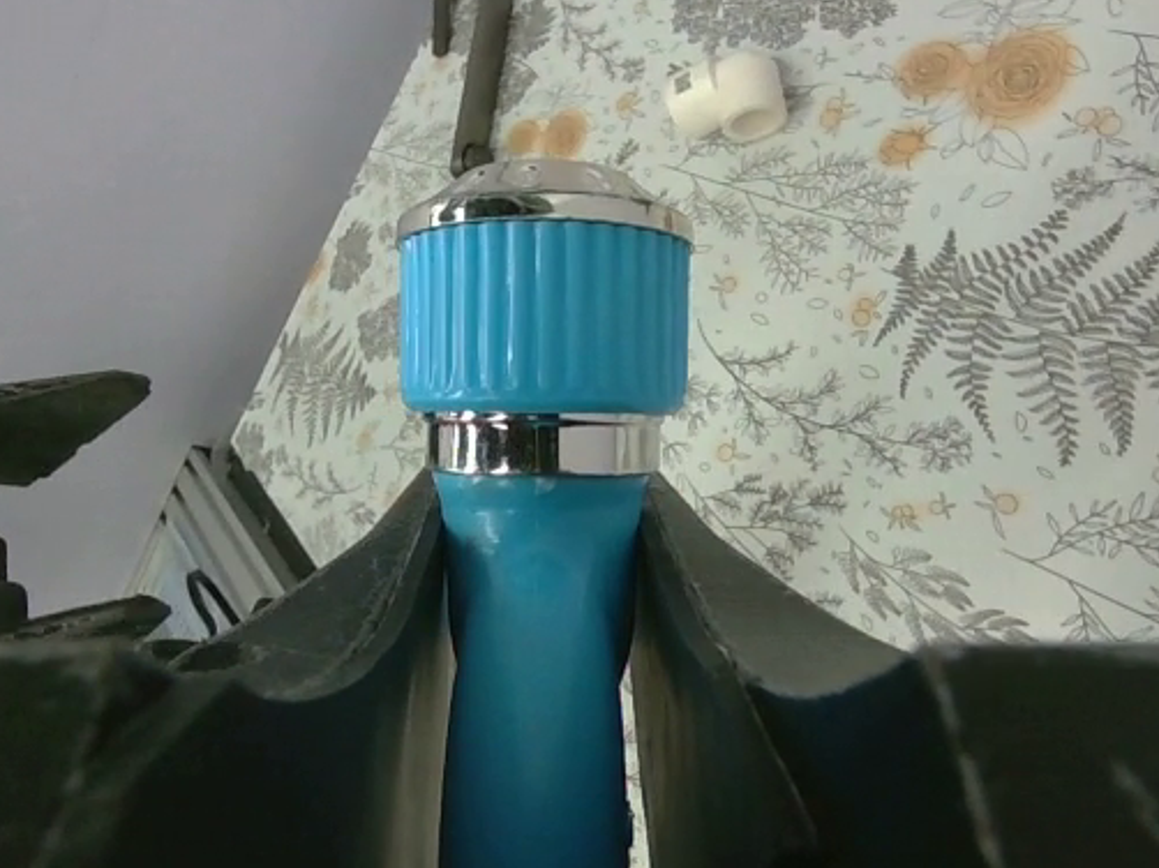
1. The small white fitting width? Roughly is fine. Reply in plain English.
Around 6 cm, I'd say.
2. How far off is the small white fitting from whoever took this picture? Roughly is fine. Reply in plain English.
That's 46 cm.
